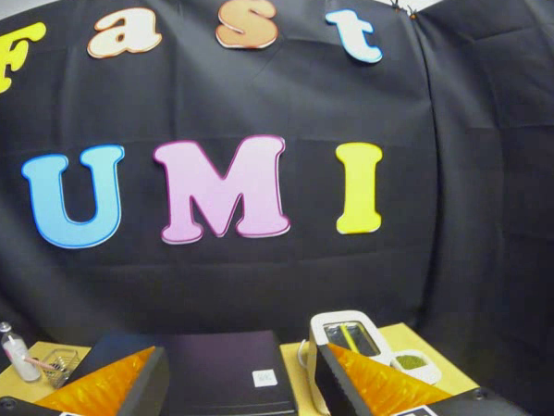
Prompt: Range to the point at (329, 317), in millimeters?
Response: around 551 mm

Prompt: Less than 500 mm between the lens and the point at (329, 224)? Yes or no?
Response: no

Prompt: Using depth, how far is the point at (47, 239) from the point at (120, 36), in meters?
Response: around 0.768 m

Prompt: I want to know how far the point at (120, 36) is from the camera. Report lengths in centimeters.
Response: around 72.8 cm

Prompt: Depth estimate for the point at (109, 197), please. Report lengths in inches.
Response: around 29.2 in

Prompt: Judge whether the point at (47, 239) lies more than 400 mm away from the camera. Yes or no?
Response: yes

